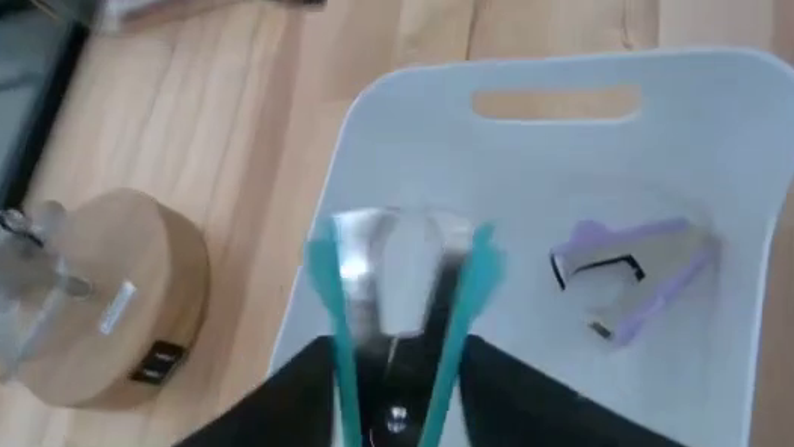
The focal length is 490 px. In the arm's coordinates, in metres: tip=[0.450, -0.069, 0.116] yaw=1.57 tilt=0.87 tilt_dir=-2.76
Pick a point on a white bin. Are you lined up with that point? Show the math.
White bin: at (775, 180)
Spot straight below the gripper: (401, 361)
Error right in the image ≈ 0.099 m
Error up in the image ≈ 0.055 m
Image right, in the arm's axes = (cos(yaw), sin(yaw)) = (cos(1.57), sin(1.57)) = (0.001, 1.000)
Image up, in the arm's axes = (-sin(yaw), cos(yaw)) = (-1.000, 0.001)
Move = error right * image right + error up * image up = 0.099 * (0.001, 1.000) + 0.055 * (-1.000, 0.001) = (-0.055, 0.099) m
Target = tip + move = (0.450, -0.069) + (-0.055, 0.099) = (0.395, 0.030) m
Length of the move = sqrt((-0.055)^2 + 0.099^2) = 0.113 m
Lined up (within 0.02 m)? 0.113 >= 0.02, so no
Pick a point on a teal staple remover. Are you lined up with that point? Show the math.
Teal staple remover: at (449, 363)
Spot straight below the gripper: (401, 361)
Error right in the image ≈ 0.013 m
Error up in the image ≈ -0.004 m
Image right, in the arm's axes = (cos(yaw), sin(yaw)) = (cos(1.57), sin(1.57)) = (0.001, 1.000)
Image up, in the arm's axes = (-sin(yaw), cos(yaw)) = (-1.000, 0.001)
Move = error right * image right + error up * image up = 0.013 * (0.001, 1.000) + (-0.004) * (-1.000, 0.001) = (0.004, 0.013) m
Target = tip + move = (0.450, -0.069) + (0.004, 0.013) = (0.454, -0.056) m
Length of the move = sqrt(0.004^2 + 0.013^2) = 0.014 m
Lined up (within 0.02 m)? 0.014 < 0.02, so yes
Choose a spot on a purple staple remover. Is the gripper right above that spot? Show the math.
Purple staple remover: at (631, 272)
Spot straight below the gripper: (401, 361)
Error right in the image ≈ 0.063 m
Error up in the image ≈ 0.055 m
Image right, in the arm's axes = (cos(yaw), sin(yaw)) = (cos(1.57), sin(1.57)) = (0.001, 1.000)
Image up, in the arm's axes = (-sin(yaw), cos(yaw)) = (-1.000, 0.001)
Move = error right * image right + error up * image up = 0.063 * (0.001, 1.000) + 0.055 * (-1.000, 0.001) = (-0.055, 0.063) m
Target = tip + move = (0.450, -0.069) + (-0.055, 0.063) = (0.395, -0.006) m
Length of the move = sqrt((-0.055)^2 + 0.063^2) = 0.084 m
Lined up (within 0.02 m)? 0.084 >= 0.02, so no
